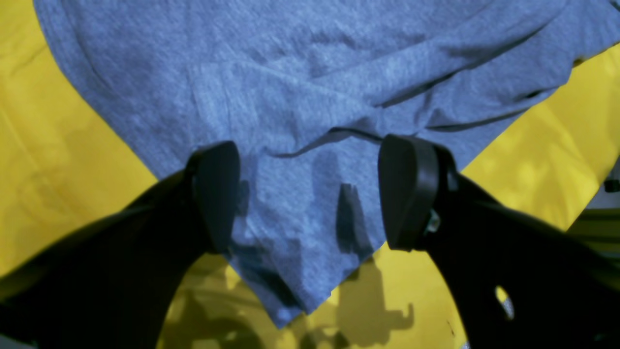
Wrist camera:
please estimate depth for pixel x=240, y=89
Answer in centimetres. 18.8
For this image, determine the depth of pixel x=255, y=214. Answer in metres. 0.179
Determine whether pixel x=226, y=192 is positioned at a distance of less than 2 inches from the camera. no
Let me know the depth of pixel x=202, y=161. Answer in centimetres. 8.3
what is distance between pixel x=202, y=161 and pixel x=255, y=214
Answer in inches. 4.0
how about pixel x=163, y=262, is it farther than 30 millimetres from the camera yes
